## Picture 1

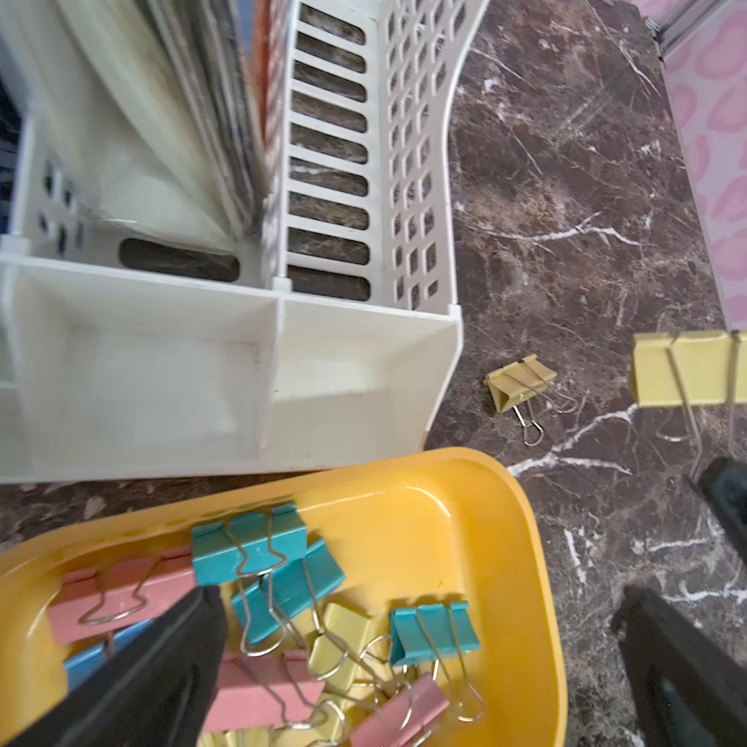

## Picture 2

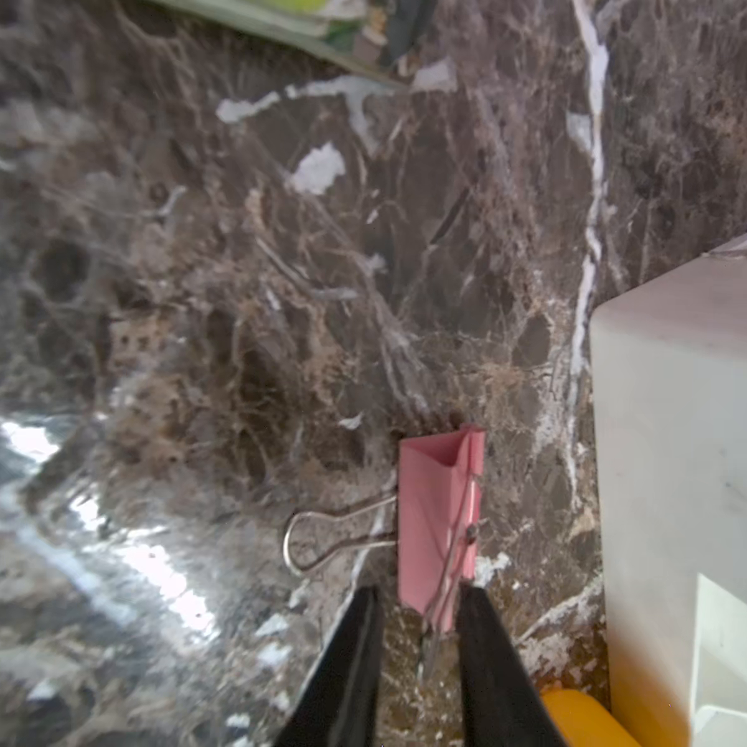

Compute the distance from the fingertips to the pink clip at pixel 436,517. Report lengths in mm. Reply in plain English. approx 24 millimetres
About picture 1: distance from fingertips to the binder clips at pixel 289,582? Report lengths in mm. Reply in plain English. 139 millimetres, roughly.
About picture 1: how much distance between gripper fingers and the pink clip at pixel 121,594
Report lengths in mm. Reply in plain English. That's about 147 millimetres.
